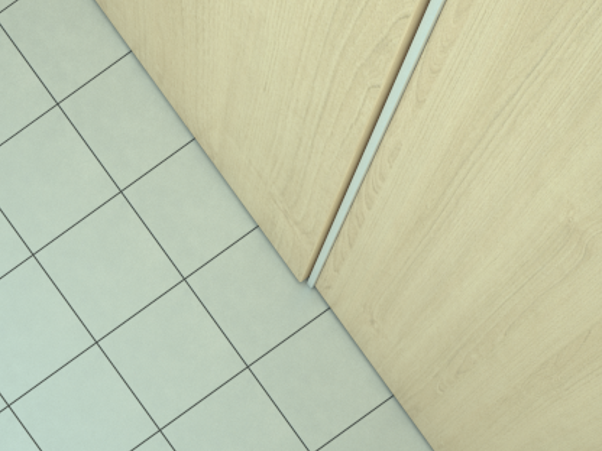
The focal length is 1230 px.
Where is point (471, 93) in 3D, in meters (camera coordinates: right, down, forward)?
(0.30, -0.22, 2.49)

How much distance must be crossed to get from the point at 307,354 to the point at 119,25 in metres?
1.11

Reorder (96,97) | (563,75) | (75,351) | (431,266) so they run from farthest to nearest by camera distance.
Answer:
(96,97)
(75,351)
(431,266)
(563,75)

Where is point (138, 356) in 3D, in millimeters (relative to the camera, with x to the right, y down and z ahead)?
(-473, 359, 3728)

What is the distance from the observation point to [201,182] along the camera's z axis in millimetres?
3928

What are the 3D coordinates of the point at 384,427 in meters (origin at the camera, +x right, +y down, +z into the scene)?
(0.26, 0.57, 3.75)

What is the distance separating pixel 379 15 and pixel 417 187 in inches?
17.6

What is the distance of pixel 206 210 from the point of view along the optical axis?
3.90 m

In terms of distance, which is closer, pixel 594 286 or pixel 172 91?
pixel 594 286

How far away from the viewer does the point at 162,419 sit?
3672mm

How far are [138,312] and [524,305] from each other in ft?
4.60

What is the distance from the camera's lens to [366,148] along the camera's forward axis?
2.98m

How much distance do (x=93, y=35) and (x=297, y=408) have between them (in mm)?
1269

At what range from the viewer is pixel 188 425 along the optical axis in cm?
368

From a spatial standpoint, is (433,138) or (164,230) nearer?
(433,138)

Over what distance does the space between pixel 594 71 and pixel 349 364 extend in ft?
5.88

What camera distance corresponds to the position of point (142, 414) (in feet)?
12.0

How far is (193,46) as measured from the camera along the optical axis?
3535mm

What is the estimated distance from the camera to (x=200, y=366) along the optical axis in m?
3.74

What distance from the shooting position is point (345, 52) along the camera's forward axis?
109 inches

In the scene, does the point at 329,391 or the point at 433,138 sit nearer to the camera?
the point at 433,138

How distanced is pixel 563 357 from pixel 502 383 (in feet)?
1.17

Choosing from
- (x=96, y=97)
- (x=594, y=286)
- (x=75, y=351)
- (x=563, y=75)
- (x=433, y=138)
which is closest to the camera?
(x=563, y=75)
